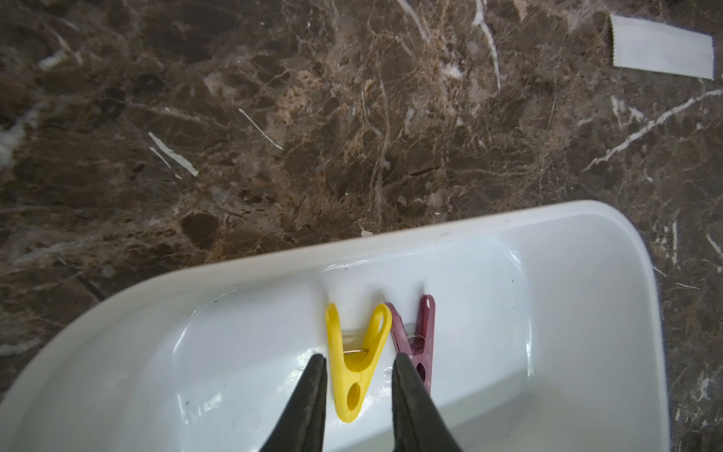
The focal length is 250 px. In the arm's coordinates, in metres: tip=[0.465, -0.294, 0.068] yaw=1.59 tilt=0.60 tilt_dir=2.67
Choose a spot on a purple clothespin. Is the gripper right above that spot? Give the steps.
Purple clothespin: at (420, 336)
Going straight down, the gripper lands at: (336, 335)
Gap right in the picture ≈ 0.052 m
Gap up in the picture ≈ -0.008 m
Picture right, in the arm's axes = (cos(yaw), sin(yaw)) = (cos(1.59), sin(1.59)) = (-0.019, 1.000)
Picture up, in the arm's axes = (-sin(yaw), cos(yaw)) = (-1.000, -0.019)
Move = gap right × picture right + gap up × picture up = 0.052 × (-0.019, 1.000) + (-0.008) × (-1.000, -0.019) = (0.007, 0.052) m
Target = tip + move = (0.465, -0.294) + (0.007, 0.052) = (0.472, -0.242) m
Distance to move = √(0.007² + 0.052²) = 0.052 m
Lined up (within 0.02 m)? 0.052 ≥ 0.02, so no
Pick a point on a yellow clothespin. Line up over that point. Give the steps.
Yellow clothespin: at (352, 376)
Going straight down, the gripper lands at: (336, 335)
Gap right in the picture ≈ 0.008 m
Gap up in the picture ≈ -0.018 m
Picture right, in the arm's axes = (cos(yaw), sin(yaw)) = (cos(1.59), sin(1.59)) = (-0.019, 1.000)
Picture up, in the arm's axes = (-sin(yaw), cos(yaw)) = (-1.000, -0.019)
Move = gap right × picture right + gap up × picture up = 0.008 × (-0.019, 1.000) + (-0.018) × (-1.000, -0.019) = (0.018, 0.008) m
Target = tip + move = (0.465, -0.294) + (0.018, 0.008) = (0.483, -0.286) m
Distance to move = √(0.018² + 0.008²) = 0.01970 m
Lined up to begin with (within 0.02 m)? 0.01970 < 0.02, so yes
